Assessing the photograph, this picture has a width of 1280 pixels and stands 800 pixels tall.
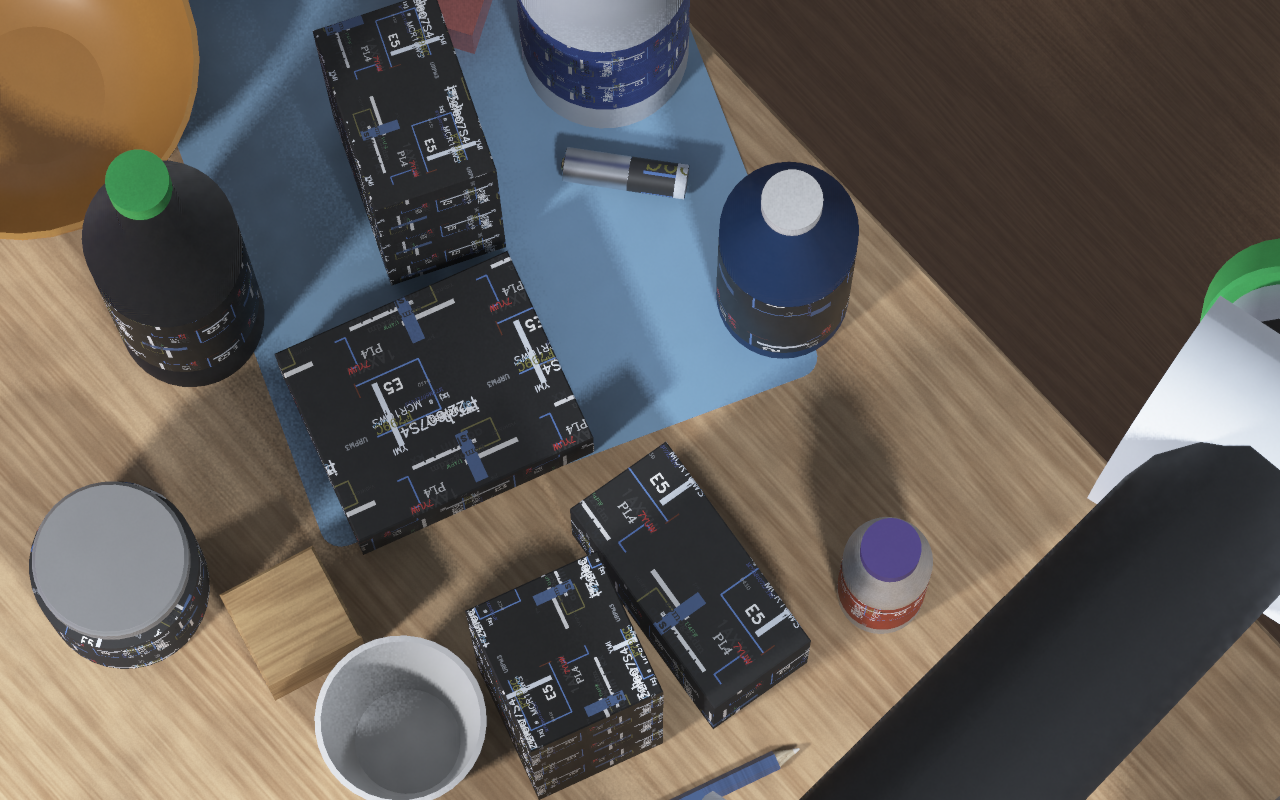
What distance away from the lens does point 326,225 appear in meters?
2.829

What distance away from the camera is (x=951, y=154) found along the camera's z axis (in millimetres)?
3502

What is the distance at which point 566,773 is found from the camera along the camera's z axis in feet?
8.917

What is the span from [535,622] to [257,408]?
27.9 centimetres

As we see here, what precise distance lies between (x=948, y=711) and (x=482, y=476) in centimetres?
70.5

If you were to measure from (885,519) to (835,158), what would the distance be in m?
0.864

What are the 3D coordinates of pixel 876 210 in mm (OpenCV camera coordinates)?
(153, -123, 3494)

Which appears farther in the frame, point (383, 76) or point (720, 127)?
point (720, 127)

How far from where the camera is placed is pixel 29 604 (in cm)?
279.1

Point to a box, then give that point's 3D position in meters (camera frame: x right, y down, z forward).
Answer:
(435,402), at (-0.105, 0.001, 2.767)

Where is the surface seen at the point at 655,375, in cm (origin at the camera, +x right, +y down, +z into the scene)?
(0.8, -1.3, 281.3)

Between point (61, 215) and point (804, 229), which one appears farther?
point (61, 215)

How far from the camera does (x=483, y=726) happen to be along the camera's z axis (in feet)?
8.843

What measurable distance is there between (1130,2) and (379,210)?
98.7 centimetres

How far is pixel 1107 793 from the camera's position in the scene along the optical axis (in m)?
2.770

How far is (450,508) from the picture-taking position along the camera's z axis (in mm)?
2777

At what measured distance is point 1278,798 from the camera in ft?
8.711
